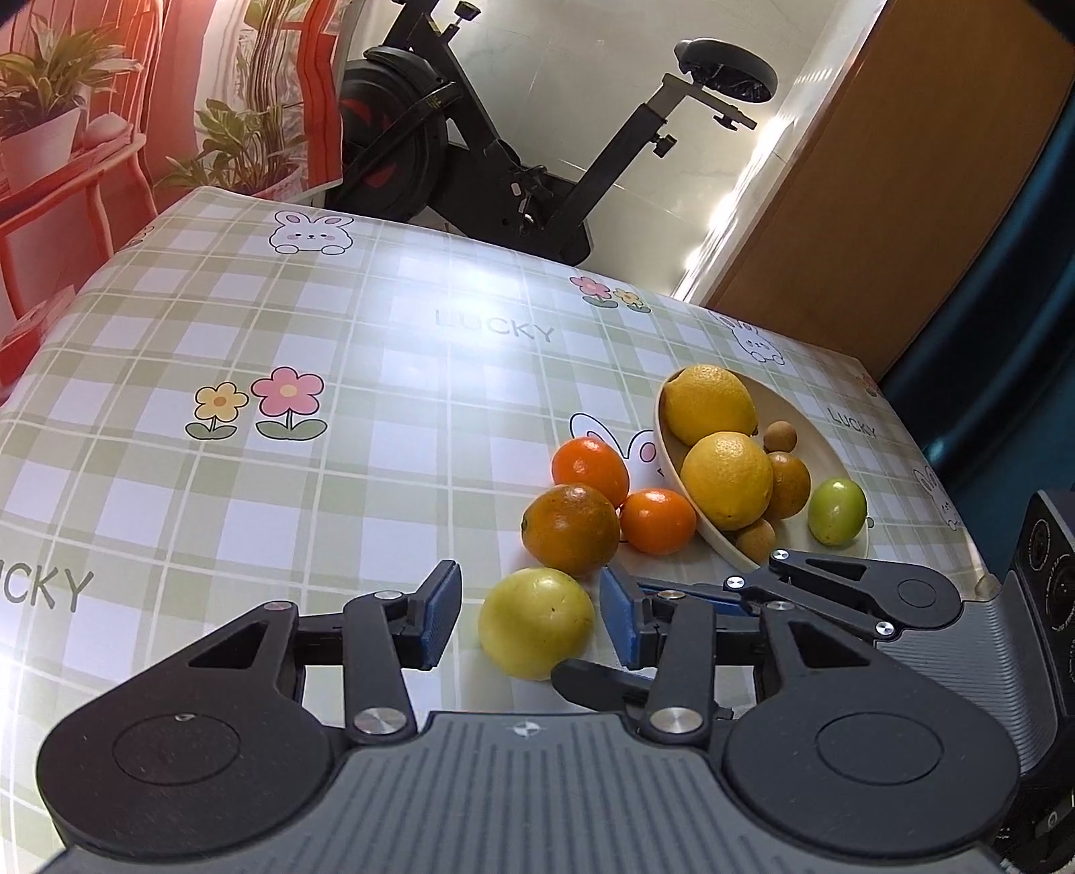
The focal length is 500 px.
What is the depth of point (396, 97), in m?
0.874
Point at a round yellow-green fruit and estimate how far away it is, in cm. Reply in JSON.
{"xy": [535, 620], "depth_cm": 17.4}
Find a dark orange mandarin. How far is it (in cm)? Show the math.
Location: (591, 462)
Opposite edges: (556, 453), (628, 481)
Size in the image = sqrt((628 - 556)^2 + (481 - 453)^2) = 77 px
Real size ≈ 4.0 cm
Depth = focal length * real size / size in the image = 500 * 4.0 / 77 = 26.0 cm
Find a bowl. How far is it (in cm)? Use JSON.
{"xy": [819, 456], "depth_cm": 36.0}
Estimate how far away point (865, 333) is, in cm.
62.3
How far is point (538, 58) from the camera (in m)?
0.977
